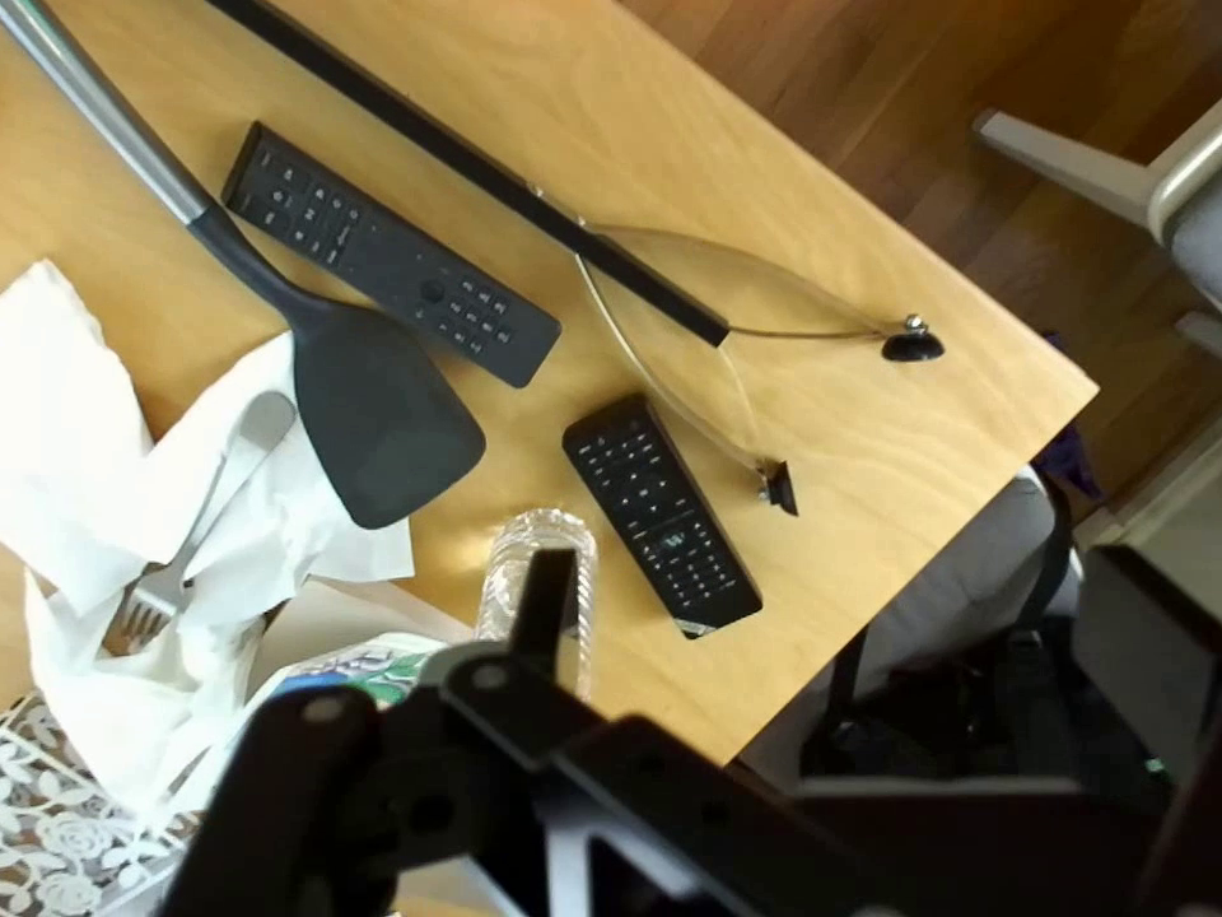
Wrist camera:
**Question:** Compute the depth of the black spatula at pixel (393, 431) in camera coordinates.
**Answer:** Close to 50.9 centimeters.

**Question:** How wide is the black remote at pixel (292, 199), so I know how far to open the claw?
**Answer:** Maybe 4.4 centimeters.

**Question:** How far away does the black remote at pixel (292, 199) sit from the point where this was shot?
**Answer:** I'd estimate 46.5 centimeters.

